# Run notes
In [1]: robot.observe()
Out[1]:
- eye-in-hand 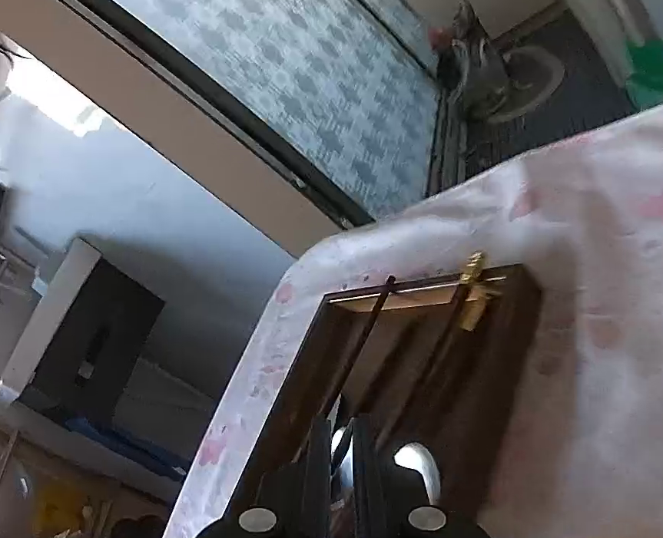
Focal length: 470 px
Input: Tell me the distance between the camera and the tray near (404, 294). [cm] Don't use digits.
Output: Thirty-one centimetres
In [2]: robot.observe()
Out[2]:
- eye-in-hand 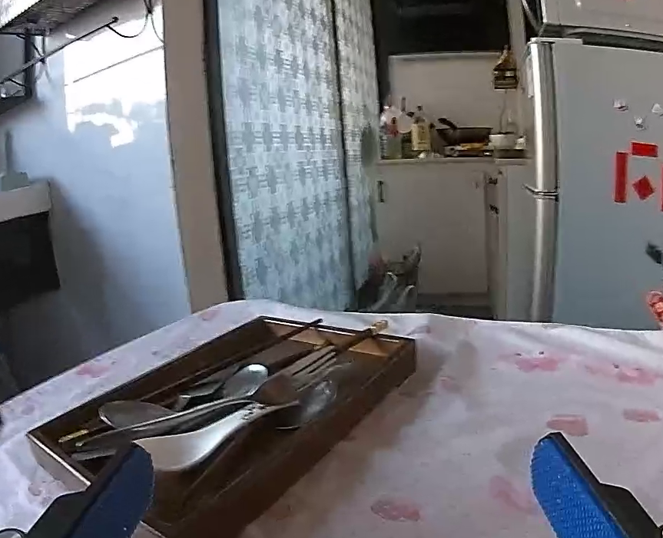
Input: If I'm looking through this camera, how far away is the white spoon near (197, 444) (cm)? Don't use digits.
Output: Twenty-eight centimetres
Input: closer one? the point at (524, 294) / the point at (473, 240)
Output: The point at (524, 294)
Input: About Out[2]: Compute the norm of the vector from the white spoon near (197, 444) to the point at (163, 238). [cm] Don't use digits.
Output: Sixty-five centimetres
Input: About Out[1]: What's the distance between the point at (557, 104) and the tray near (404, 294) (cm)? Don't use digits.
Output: One hundred thirty centimetres
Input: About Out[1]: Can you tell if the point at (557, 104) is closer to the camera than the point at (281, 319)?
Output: No
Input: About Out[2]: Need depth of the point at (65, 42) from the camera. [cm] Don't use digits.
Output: Eighty-three centimetres
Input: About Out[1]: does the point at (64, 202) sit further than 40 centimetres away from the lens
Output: Yes
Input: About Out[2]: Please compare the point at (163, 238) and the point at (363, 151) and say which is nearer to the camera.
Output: The point at (163, 238)
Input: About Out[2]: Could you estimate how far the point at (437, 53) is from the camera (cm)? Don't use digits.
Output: Two hundred forty centimetres
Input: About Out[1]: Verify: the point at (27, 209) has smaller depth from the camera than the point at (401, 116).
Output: Yes
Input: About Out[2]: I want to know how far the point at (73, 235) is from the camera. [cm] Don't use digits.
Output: Ninety-five centimetres
